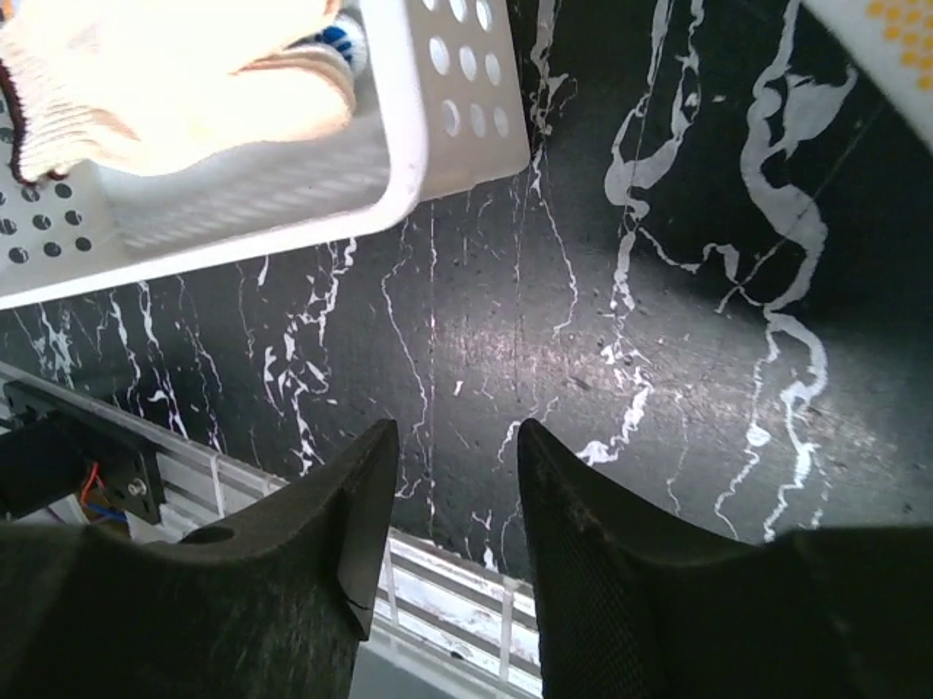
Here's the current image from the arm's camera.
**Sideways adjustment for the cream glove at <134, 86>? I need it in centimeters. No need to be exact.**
Best guess: 13 centimeters left.

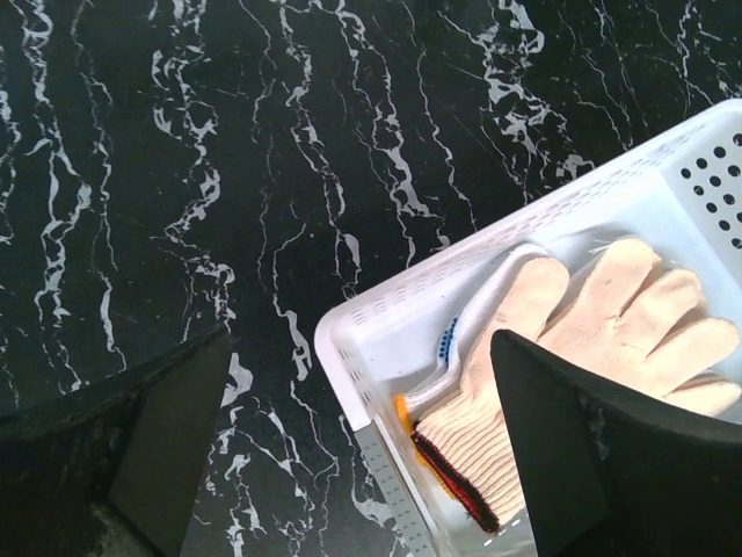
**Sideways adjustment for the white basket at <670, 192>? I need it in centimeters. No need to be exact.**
Best guess: 23 centimeters right.

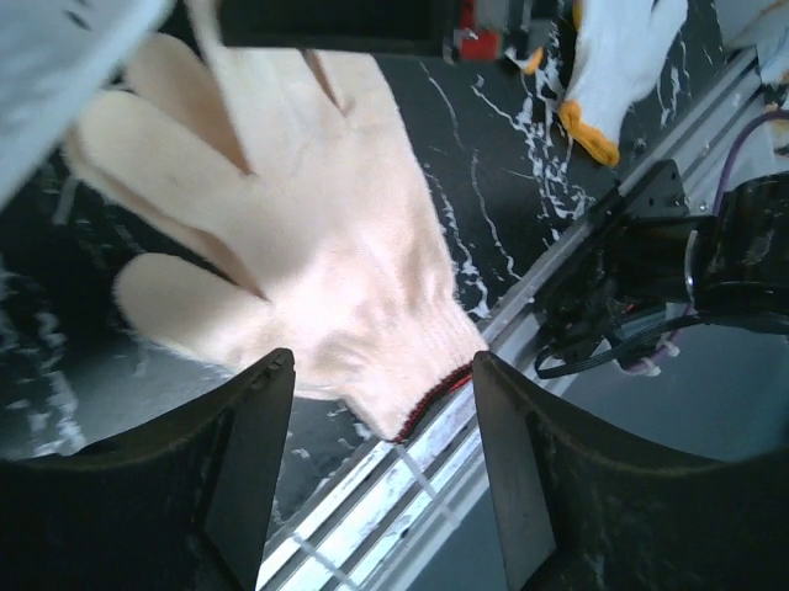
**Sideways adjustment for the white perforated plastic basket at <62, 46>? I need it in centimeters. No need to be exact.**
Best guess: 11 centimeters left.

